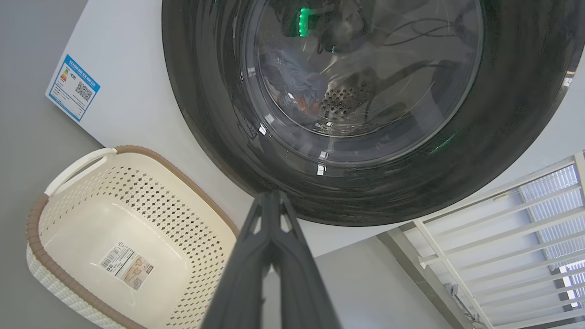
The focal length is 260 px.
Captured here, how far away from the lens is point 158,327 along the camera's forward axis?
1.270ft

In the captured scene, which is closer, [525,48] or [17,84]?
[525,48]

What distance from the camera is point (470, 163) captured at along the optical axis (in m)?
0.32

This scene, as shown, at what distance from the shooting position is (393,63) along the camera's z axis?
0.33 meters

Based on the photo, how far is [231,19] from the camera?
283 mm

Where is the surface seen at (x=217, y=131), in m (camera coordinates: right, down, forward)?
(-0.104, -0.046, 0.347)

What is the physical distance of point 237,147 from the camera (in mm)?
355

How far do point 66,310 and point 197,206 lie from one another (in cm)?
21.9

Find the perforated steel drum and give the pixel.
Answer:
[338,101]

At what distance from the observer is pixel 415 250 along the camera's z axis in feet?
3.86

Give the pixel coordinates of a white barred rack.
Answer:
[520, 233]

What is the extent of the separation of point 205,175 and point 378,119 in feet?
0.97

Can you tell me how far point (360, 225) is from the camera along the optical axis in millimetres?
399

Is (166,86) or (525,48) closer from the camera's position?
(525,48)

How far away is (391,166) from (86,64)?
0.46 m

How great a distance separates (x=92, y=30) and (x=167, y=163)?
0.21 meters

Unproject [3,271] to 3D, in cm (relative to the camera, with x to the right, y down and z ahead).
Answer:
(-35.6, 13.4, 28.0)

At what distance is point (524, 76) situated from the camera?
266 mm

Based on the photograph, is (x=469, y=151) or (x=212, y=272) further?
(x=212, y=272)
